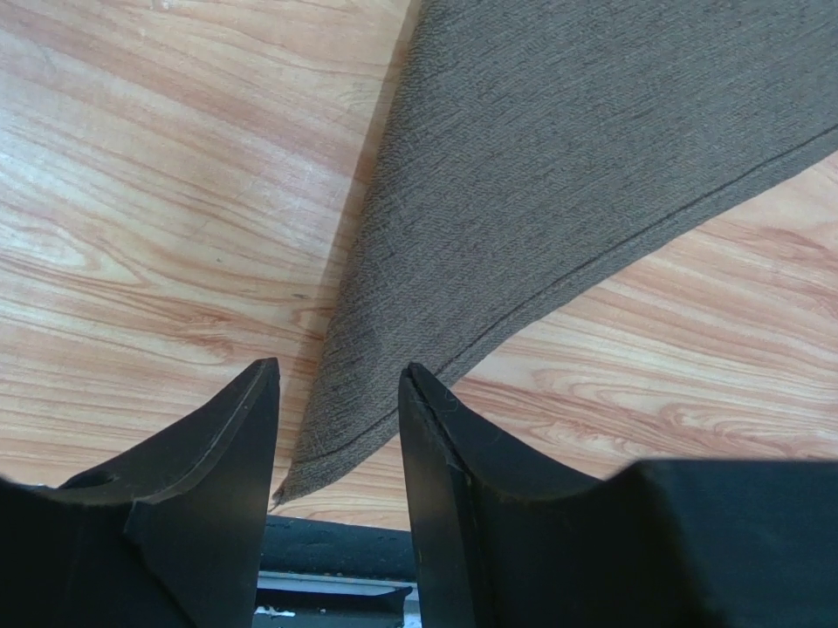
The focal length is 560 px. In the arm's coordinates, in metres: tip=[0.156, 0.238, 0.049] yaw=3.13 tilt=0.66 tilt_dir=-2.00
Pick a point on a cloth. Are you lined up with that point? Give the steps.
Cloth: pixel (601, 119)
Spot straight below the gripper: (303, 332)
Offset right in the image ≈ 0.105 m
Offset up in the image ≈ 0.067 m
Image right, in the arm's axes = (cos(yaw), sin(yaw)) = (cos(3.13), sin(3.13)) = (-1.000, 0.012)
Image up, in the arm's axes = (-sin(yaw), cos(yaw)) = (-0.012, -1.000)
Move = offset right · image right + offset up · image up = 0.105 · (-1.000, 0.012) + 0.067 · (-0.012, -1.000) = (-0.106, -0.066) m
New position = tip + move = (0.156, 0.238) + (-0.106, -0.066) = (0.050, 0.172) m
Distance to move = √((-0.106)² + (-0.066)²) = 0.125 m
Lined up (within 0.02 m)? 0.125 ≥ 0.02, so no
